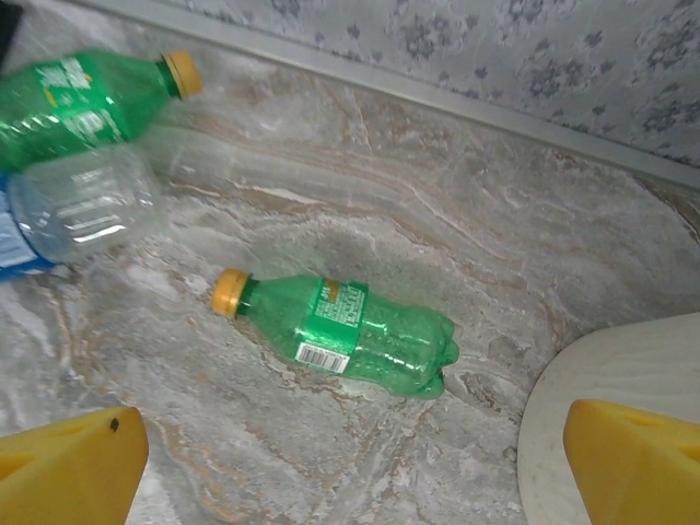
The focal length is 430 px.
The bin at x=571, y=383 stays where it is. Does the orange cap at x=230, y=292 need to be moved left or right to reach it?
[1] right
[2] left
[1]
For the bin at x=571, y=383 to reach the location of the blue label at x=16, y=238, what distances along the camera's left/right, up/down and forward/back are needed?
[1] 13.5 in right, 3.8 in up and 2.1 in back
[2] 13.5 in left, 3.8 in down and 2.1 in back
[3] 13.5 in right, 3.8 in down and 2.1 in back
[4] 13.5 in left, 3.8 in up and 2.1 in back
[4]
Does the orange cap at x=230, y=292 need to move down or up in the image so that it reaches the bin at x=571, y=383?
[1] up
[2] down
[2]
